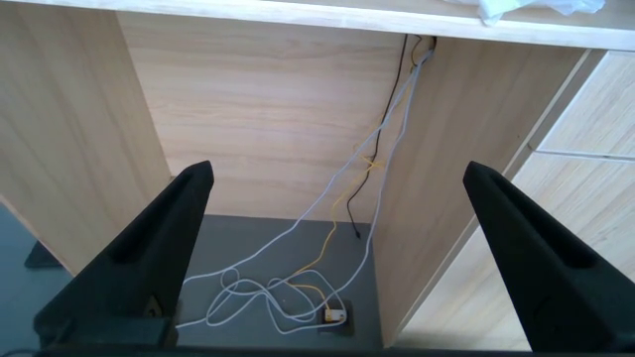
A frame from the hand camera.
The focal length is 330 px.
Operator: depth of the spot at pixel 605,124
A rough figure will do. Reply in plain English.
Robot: Maybe 386 millimetres.
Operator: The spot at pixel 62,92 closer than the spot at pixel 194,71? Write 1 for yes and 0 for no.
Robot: 1
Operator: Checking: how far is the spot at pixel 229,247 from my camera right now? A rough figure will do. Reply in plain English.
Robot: 1209 millimetres from the camera.
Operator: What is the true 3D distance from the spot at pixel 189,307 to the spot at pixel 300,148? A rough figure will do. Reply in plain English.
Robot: That's roughly 618 millimetres.
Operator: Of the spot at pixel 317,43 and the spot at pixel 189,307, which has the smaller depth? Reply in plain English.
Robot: The spot at pixel 317,43 is the nearer one.
